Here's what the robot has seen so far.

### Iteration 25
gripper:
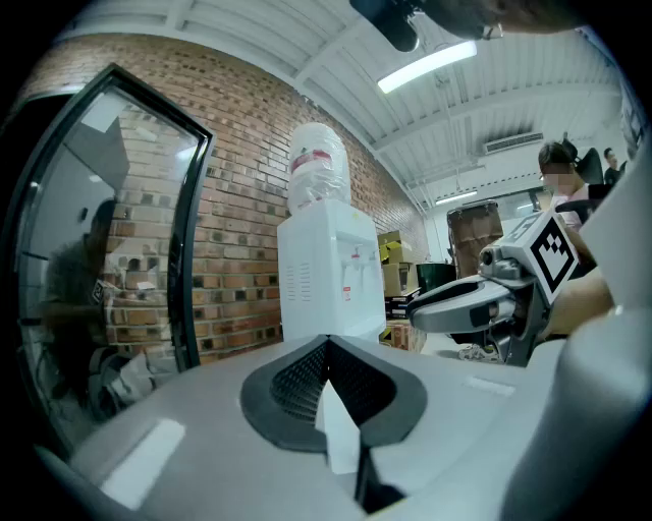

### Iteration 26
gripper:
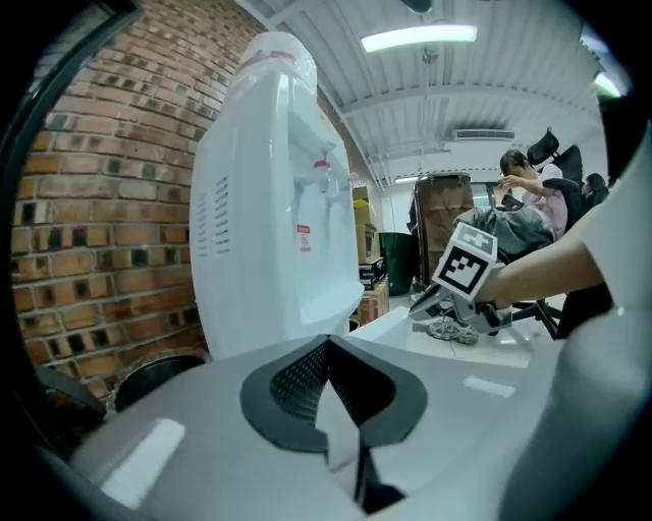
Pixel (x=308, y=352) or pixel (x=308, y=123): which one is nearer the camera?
pixel (x=308, y=352)
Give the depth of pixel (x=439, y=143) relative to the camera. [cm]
239.5
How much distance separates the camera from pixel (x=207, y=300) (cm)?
23.6
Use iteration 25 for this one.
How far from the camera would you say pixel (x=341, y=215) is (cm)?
43.1
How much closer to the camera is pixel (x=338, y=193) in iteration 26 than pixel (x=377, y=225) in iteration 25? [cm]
133.4
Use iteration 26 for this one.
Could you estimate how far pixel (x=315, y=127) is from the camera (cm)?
21.4
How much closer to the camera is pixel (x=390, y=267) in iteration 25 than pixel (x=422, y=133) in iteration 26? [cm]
137.5
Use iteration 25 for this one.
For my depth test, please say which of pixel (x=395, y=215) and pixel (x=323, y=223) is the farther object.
pixel (x=395, y=215)
